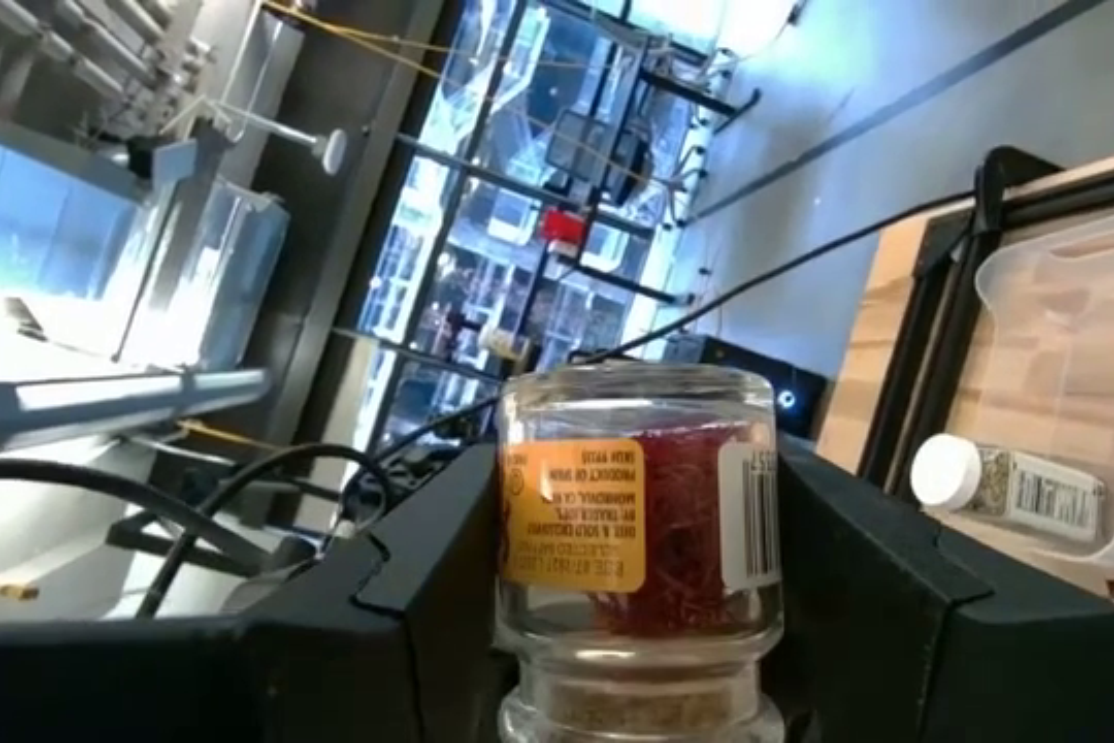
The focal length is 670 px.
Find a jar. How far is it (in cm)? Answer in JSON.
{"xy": [640, 506], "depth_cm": 8.2}
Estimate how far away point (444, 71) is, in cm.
364.6
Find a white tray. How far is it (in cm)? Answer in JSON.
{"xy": [1094, 289], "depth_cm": 42.1}
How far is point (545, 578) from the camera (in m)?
0.08
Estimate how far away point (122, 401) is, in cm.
273.8
